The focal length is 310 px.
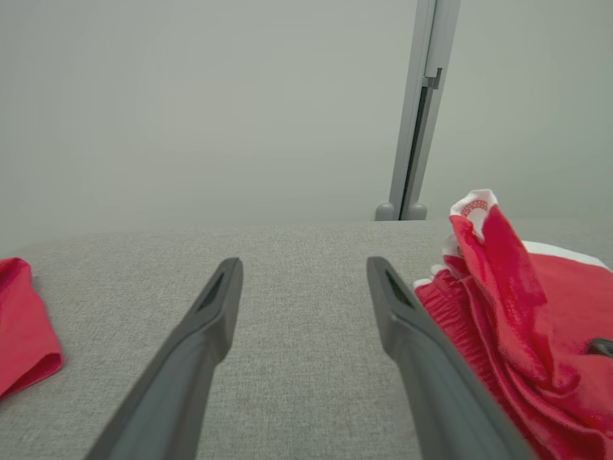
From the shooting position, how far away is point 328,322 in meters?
0.215

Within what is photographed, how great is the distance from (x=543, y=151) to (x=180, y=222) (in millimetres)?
777

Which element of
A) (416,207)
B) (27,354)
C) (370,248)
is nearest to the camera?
(27,354)

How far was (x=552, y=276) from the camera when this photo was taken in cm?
19.9

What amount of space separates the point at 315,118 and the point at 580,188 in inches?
23.69

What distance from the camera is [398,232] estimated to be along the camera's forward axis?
34.1 cm

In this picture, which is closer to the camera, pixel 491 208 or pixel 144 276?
pixel 491 208

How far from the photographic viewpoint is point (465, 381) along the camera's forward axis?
0.199 ft

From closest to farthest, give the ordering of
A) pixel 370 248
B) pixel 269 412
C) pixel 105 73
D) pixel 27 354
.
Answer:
1. pixel 269 412
2. pixel 27 354
3. pixel 370 248
4. pixel 105 73

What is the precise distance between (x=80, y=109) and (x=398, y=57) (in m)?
0.574

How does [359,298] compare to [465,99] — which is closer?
[359,298]

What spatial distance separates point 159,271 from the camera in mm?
281

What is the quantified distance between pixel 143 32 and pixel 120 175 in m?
0.268

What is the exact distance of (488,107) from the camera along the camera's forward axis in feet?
1.922

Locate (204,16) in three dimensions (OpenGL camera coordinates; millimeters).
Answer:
(-163, 342, -510)

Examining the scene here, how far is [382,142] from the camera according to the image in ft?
2.041

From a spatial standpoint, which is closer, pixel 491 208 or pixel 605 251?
pixel 491 208

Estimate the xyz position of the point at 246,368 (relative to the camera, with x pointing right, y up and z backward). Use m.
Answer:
(-0.036, -0.083, -0.185)

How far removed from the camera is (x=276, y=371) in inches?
7.19

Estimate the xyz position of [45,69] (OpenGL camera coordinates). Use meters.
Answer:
(-0.448, 0.276, -0.538)

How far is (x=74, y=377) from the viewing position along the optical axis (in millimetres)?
183

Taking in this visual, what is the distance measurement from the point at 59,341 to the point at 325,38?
546mm

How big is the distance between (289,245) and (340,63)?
1.271 ft
